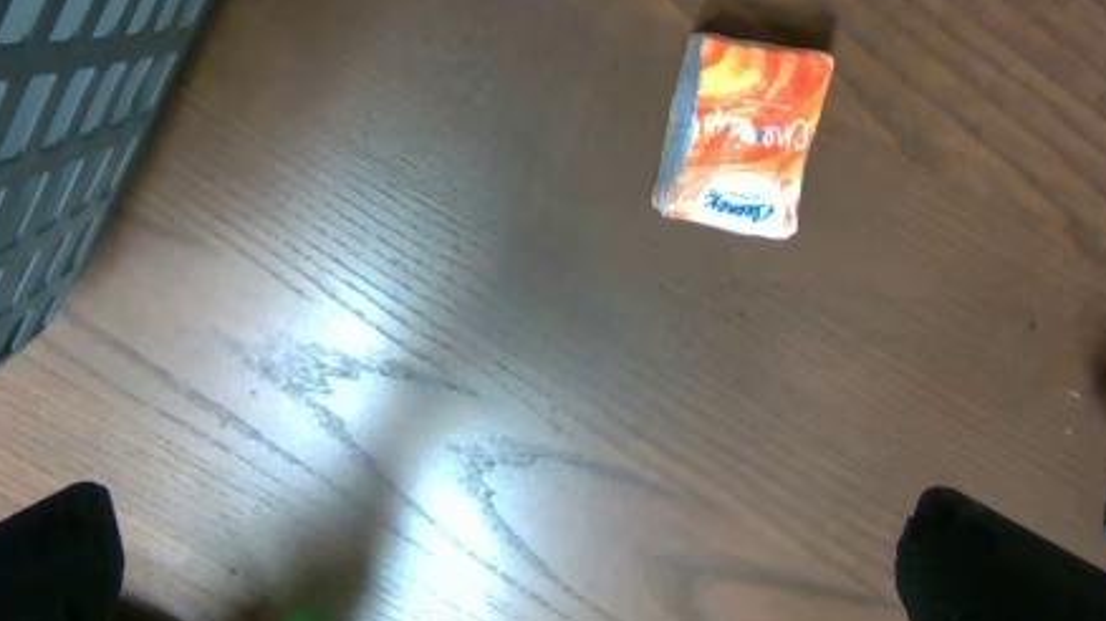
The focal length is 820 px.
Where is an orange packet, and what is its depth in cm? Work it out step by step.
Position in the image: (753, 87)
Edges: (722, 229), (762, 44)
Size in the image = sqrt((762 - 722)^2 + (229 - 44)^2) = 189 px
Physical size ≈ 7.4 cm
Distance from the camera = focal length * physical size / size in the image = 820 * 7.4 / 189 = 32.1 cm
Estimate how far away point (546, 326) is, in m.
0.37
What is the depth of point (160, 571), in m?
0.41
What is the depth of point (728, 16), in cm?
33.6
